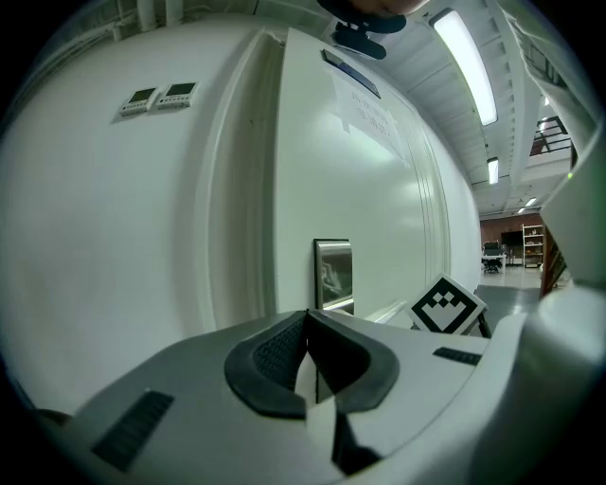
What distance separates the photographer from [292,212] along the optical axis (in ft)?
0.66

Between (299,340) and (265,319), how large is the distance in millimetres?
30

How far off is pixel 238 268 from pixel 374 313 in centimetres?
29.1

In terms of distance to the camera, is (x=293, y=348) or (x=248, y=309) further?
(x=248, y=309)

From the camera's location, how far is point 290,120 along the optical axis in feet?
0.67

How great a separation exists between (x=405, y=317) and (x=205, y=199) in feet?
1.87

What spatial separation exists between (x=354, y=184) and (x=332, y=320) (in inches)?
10.18

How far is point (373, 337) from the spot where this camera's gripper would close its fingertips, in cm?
5.6

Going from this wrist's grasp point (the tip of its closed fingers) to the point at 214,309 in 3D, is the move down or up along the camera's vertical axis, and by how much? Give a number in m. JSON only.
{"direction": "down", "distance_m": 0.050}

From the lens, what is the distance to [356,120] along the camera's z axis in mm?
295

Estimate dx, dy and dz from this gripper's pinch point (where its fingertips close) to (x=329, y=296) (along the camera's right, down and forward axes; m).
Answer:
(0.030, 0.031, 0.101)

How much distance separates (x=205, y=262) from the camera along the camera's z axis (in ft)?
0.62

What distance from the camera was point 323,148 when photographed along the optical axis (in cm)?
23.4

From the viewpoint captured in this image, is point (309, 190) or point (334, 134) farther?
point (334, 134)

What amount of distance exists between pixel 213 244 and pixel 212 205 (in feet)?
0.20

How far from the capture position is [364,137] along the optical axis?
0.30 m

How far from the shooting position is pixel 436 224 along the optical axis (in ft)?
1.85

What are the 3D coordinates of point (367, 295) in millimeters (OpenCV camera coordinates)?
(128, 110, 270)

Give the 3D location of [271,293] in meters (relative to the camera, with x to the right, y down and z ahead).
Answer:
(-0.046, 0.071, 0.187)

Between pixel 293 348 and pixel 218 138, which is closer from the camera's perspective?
pixel 293 348

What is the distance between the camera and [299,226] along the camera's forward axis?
0.20 metres

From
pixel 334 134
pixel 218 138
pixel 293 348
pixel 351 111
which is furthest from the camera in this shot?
pixel 351 111

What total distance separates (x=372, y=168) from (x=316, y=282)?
0.964ft

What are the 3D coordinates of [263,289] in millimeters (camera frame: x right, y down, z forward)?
(-61, 71, 201)

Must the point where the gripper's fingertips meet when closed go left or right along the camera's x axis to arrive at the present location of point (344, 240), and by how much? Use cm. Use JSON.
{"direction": "right", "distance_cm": 5.9}

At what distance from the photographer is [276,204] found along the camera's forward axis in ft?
0.62

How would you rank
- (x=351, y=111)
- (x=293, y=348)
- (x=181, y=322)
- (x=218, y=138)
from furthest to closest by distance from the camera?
(x=351, y=111) > (x=218, y=138) > (x=181, y=322) > (x=293, y=348)
